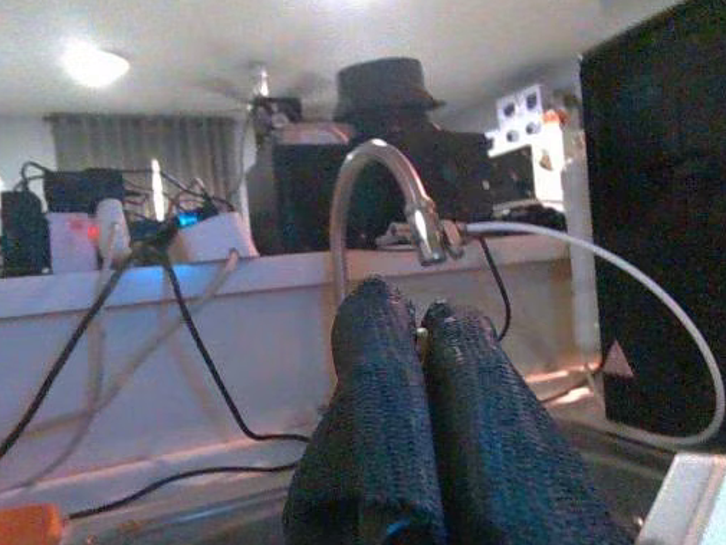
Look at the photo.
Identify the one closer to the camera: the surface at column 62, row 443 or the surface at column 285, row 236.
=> the surface at column 62, row 443
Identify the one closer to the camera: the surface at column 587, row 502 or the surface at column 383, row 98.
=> the surface at column 587, row 502
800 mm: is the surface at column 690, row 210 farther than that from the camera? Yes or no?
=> no
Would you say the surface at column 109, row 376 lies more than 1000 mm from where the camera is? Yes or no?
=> no
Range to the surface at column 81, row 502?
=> 527 mm
